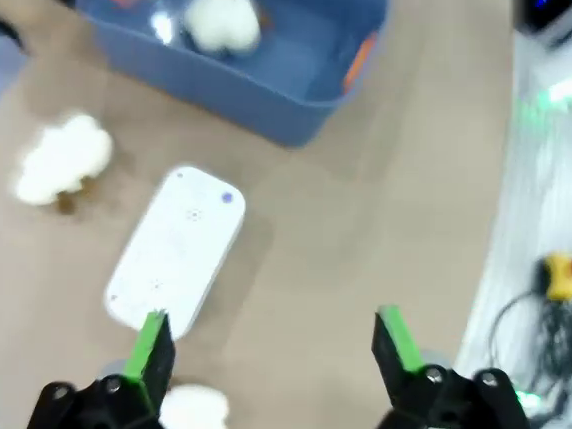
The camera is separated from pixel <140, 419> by 8 cm.
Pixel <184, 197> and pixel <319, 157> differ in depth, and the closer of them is pixel <184, 197>.
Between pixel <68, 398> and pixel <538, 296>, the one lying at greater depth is pixel <538, 296>.
